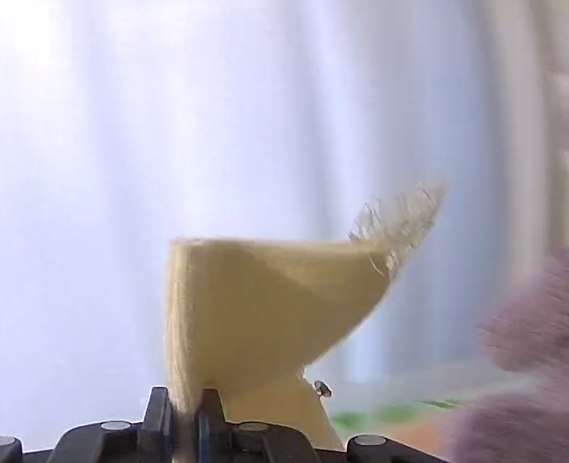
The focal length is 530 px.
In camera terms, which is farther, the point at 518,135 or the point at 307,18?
the point at 518,135

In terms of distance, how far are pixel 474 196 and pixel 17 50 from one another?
1.371ft

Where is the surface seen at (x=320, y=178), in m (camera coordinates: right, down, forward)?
(0.030, -0.043, 0.433)

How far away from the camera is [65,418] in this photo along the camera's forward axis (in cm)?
44.6

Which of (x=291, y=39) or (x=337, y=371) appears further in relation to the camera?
(x=337, y=371)

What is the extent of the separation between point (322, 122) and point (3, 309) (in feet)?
1.005

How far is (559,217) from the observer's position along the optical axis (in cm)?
49.8

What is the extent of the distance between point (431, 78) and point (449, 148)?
65mm

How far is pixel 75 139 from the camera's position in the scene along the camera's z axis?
1.256ft

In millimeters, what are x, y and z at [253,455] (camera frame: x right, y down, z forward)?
(-5, 40, 90)

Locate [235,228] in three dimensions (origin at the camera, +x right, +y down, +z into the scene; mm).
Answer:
(-40, -3, 430)

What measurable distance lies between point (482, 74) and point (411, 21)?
3.48 inches

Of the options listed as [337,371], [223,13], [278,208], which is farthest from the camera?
[337,371]

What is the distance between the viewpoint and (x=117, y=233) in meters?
0.411

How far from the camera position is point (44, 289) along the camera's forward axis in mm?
407

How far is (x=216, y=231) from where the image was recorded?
0.428 meters

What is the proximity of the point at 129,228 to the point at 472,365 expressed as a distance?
13.86 inches

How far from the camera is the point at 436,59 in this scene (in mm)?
441

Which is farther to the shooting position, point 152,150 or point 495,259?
point 495,259

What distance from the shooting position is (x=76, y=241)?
404 millimetres

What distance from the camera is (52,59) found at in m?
0.364

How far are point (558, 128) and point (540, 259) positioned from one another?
134 mm

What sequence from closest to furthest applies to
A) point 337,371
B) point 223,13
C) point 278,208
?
point 223,13, point 278,208, point 337,371
